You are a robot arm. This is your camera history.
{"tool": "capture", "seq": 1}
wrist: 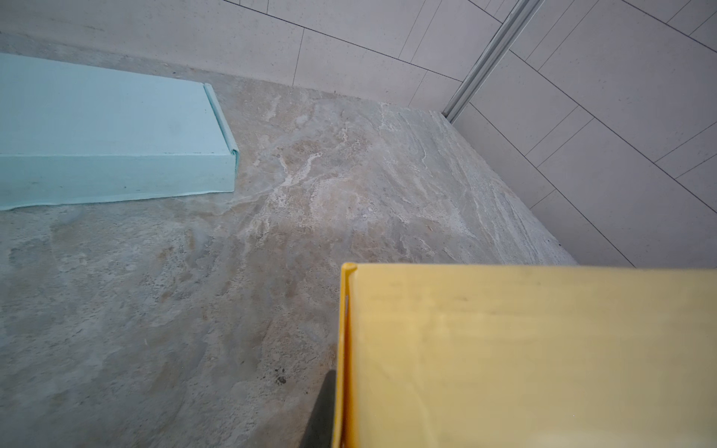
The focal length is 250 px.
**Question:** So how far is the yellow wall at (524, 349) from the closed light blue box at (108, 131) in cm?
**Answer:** I get 26.8 cm.

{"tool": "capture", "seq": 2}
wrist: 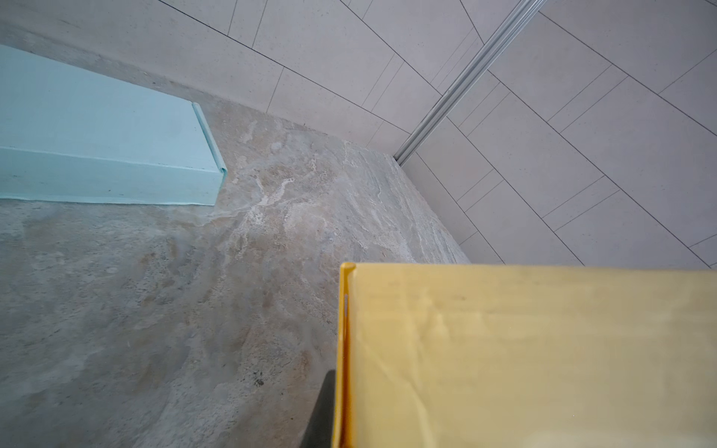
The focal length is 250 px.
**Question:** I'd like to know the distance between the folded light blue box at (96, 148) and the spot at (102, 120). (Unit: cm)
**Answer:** It's about 3.1 cm.

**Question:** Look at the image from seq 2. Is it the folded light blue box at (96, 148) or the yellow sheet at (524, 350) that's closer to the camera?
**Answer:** The yellow sheet, it seems.

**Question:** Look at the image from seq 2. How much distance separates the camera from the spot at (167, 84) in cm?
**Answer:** Roughly 33.7 cm.

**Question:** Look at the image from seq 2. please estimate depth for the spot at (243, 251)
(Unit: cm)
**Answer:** 25.3 cm, roughly.

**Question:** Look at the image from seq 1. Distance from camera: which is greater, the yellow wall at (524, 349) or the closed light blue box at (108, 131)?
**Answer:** The closed light blue box.

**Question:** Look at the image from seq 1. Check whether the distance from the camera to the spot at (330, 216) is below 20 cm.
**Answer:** No.

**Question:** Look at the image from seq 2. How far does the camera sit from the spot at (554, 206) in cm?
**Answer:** It's about 57.8 cm away.

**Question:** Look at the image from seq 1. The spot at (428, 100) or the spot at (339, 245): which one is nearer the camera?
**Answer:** The spot at (339, 245) sits closer.

